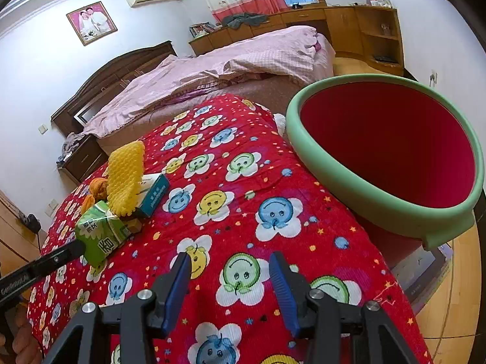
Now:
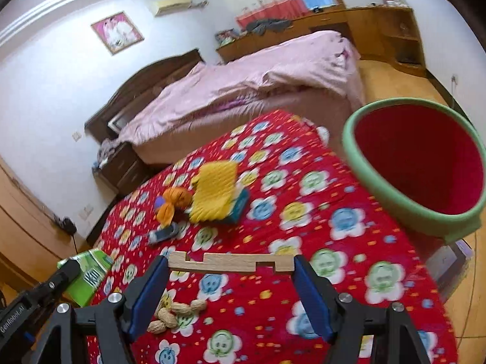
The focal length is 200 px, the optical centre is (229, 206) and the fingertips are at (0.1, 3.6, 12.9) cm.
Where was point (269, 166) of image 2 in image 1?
[197, 151]
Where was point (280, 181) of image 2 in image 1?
[205, 166]
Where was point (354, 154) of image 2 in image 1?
[297, 130]
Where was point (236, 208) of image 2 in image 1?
[147, 199]
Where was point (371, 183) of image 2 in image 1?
[320, 166]
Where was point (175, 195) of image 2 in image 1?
[96, 186]
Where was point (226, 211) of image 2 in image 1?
[135, 203]
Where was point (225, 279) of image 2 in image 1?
[130, 284]
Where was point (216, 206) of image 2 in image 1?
[122, 198]
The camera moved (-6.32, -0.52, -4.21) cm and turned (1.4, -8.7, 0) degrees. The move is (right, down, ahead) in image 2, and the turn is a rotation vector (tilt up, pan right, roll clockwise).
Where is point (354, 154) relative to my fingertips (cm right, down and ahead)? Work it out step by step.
Same point in image 1: (297, 130)
Lens distortion: too large to triangulate
Depth by eye ≈ 19.7 cm
Right of the camera ≈ 14.7 cm
Down from the camera ≈ -6.1 cm
From the fingertips = (right, down, depth) - fingertips = (14.7, -6.1, 19.7) - (0.1, 3.6, 12.9) = (14.6, -9.7, 6.8) cm
Would closing now pinch that exact spot? no
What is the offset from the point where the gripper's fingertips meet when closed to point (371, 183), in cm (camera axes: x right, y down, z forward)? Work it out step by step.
Same point in image 1: (320, 166)
Lens distortion: too large to triangulate
Depth by eye ≈ 17.1 cm
Right of the camera ≈ 15.1 cm
Down from the camera ≈ -2.4 cm
From the fingertips = (right, down, depth) - fingertips = (15.1, -2.4, 17.1) - (0.1, 3.6, 12.9) = (15.0, -6.0, 4.2) cm
Would closing now pinch that exact spot? no
